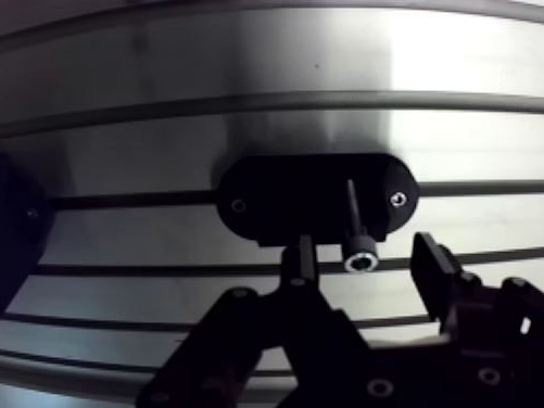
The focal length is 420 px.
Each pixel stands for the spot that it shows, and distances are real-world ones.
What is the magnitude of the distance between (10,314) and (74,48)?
227 mm

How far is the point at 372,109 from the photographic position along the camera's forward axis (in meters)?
0.20

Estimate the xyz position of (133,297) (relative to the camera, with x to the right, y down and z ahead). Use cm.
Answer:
(-9.2, 6.2, 26.1)

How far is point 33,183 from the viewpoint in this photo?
0.22 meters

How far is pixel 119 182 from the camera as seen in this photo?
219 mm

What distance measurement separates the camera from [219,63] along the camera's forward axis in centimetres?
18.6

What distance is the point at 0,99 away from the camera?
0.639ft

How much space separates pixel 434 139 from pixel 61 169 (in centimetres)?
20.5

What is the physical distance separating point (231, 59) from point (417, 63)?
87 millimetres

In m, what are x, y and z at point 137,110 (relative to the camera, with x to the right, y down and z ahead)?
(-0.070, -0.049, 0.205)

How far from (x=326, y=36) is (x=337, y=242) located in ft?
0.33

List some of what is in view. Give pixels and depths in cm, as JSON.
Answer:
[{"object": "black oval holder", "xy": [268, 198], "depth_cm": 20.8}, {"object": "dark bolt", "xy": [357, 257], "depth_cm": 17.4}, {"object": "slotted table", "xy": [508, 131], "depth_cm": 19.5}]

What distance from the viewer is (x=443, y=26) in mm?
172

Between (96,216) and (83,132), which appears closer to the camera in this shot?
(83,132)

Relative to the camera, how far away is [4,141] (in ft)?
0.68

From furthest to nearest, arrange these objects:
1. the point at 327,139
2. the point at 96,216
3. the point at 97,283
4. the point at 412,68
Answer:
the point at 97,283, the point at 96,216, the point at 327,139, the point at 412,68

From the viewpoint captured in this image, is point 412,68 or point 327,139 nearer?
point 412,68

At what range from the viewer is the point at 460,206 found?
21.9cm
